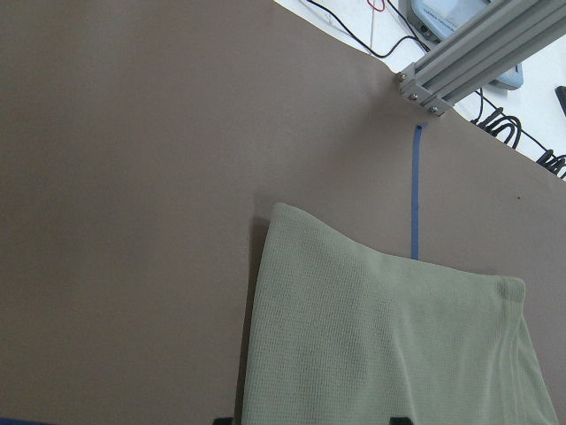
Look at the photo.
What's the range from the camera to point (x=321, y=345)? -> 31.4 centimeters.
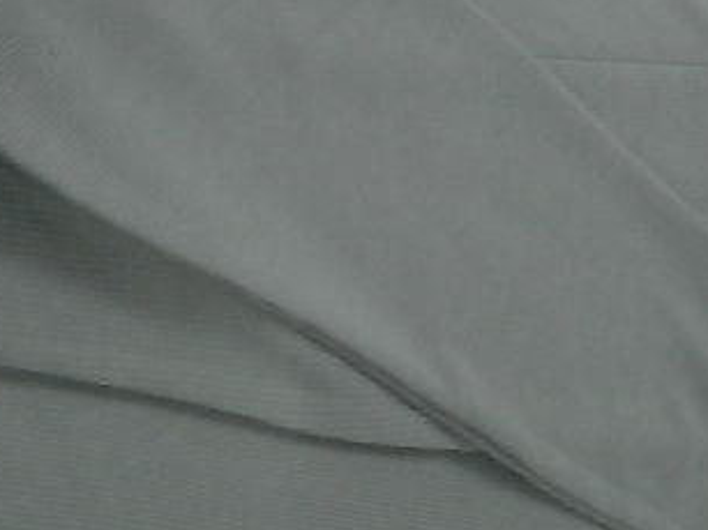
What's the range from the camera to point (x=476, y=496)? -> 36.1 centimeters.
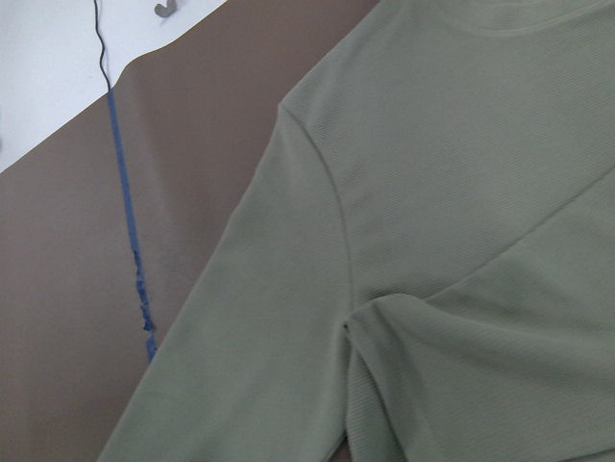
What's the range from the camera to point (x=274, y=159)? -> 37.5 centimeters.
